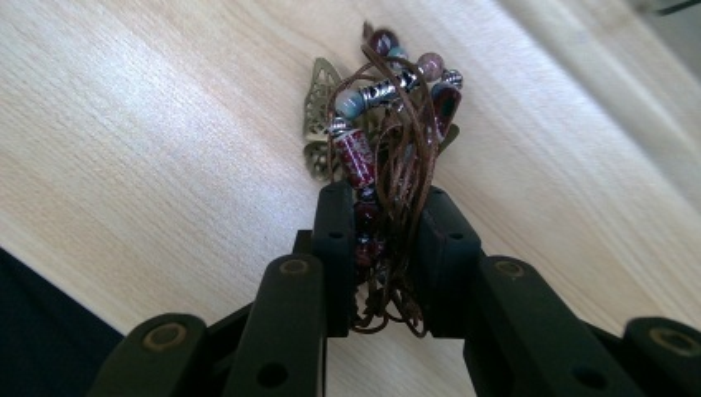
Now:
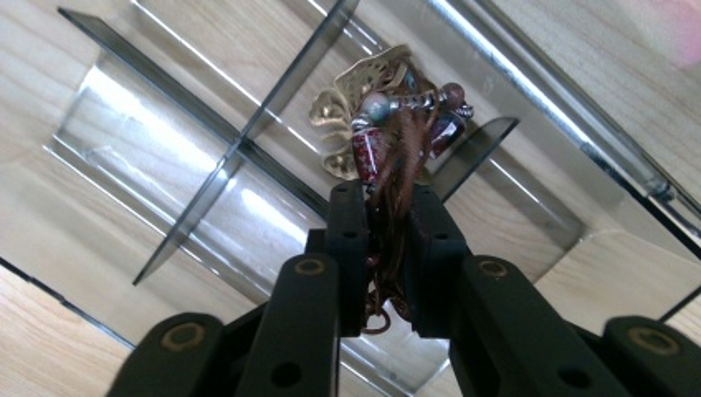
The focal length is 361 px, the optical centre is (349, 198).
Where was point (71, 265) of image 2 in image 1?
out of view
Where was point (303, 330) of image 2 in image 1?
on the gripper
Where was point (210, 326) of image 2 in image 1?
on the gripper
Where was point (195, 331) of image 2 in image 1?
on the gripper
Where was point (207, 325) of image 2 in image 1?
on the gripper
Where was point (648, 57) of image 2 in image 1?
out of view
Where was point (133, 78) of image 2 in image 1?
out of view
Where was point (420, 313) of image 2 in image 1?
on the gripper
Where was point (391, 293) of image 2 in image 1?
on the gripper
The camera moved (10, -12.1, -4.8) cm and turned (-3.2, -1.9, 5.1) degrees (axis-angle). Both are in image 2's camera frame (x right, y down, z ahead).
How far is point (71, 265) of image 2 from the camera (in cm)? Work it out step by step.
In image 1: out of view, so can't triangulate
Estimated depth ≈ 14.9 cm
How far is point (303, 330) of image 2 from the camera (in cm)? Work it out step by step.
In image 1: it moves with the camera, so can't triangulate
Estimated depth ≈ 5.5 cm
